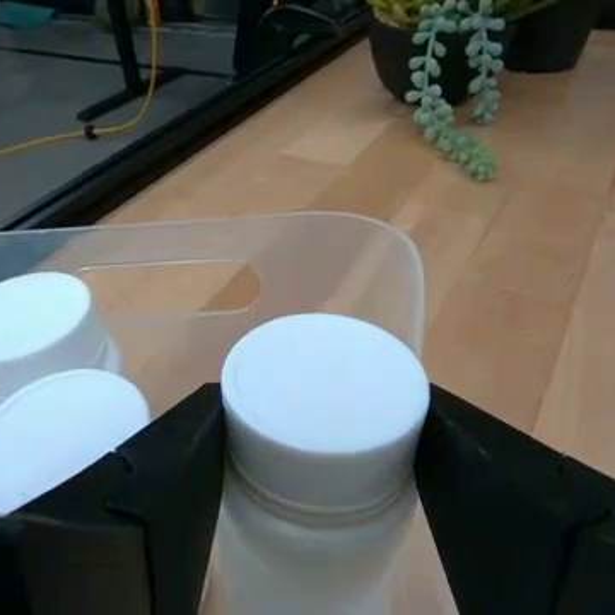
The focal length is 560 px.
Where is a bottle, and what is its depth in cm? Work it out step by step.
Position in the image: (323, 378)
Opposite edges: (229, 463), (412, 467)
Apparent size = sqrt((412 - 229)^2 + (467 - 463)^2) = 183 px
True size ≈ 3.1 cm
Distance from the camera = focal length * true size / apparent size = 560 * 3.1 / 183 = 9.5 cm
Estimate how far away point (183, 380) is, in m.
0.217
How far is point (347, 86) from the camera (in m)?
0.445
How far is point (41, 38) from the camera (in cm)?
387.8
